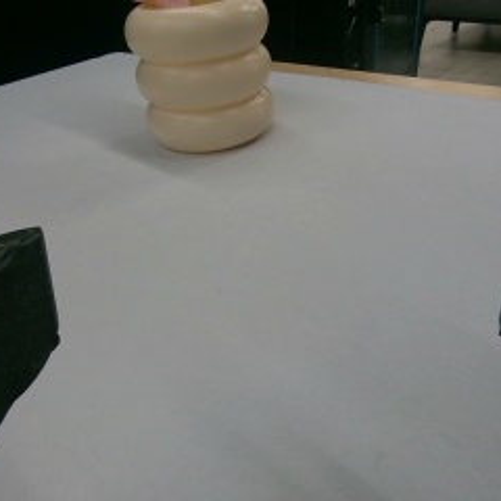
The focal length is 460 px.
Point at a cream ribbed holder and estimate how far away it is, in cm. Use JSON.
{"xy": [205, 65], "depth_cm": 30.8}
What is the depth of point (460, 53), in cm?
304.1
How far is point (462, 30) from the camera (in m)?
3.596
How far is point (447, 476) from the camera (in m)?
0.133
